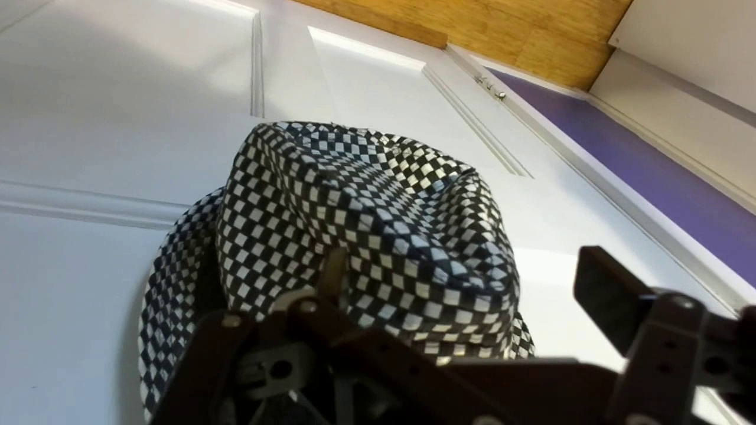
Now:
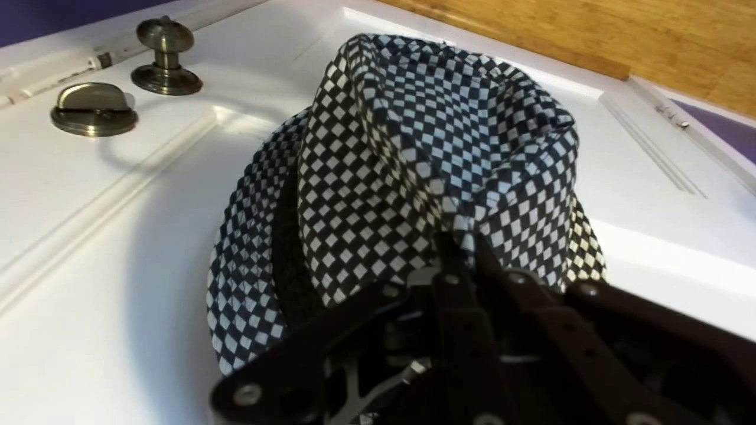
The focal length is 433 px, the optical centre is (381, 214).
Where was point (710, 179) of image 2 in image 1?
[533, 154]
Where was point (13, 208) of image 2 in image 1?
out of view
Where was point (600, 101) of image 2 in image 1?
[423, 74]
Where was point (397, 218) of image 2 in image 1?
moved
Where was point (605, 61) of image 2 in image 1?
[424, 29]
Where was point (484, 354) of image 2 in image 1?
on the gripper
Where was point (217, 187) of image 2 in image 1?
out of view
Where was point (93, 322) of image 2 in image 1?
out of view
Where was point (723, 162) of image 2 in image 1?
[539, 132]
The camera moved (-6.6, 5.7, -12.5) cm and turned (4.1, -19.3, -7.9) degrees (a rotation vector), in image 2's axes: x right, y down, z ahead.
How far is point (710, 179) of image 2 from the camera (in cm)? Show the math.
Same point in image 1: (533, 154)
Lens distortion: small
Corrected for the turn = (533, 154) rotated by (-4.1, 19.3, 7.9) degrees = (732, 214)
Parallax in y = 214 − 179 = 35 px
Pixels from centre = 214 − 214 = 0 px
Depth = (focal length × move down − pixels from centre × move ahead) / parallax = (433 × 5.7 − 0 × (-12.5)) / 35 = (2468.1 − 0) / 35 = 2468.1 / 35 = 70.5 cm
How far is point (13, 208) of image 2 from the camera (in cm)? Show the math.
Same point in image 1: out of view, so can't triangulate
Depth ≈ 28.0 cm
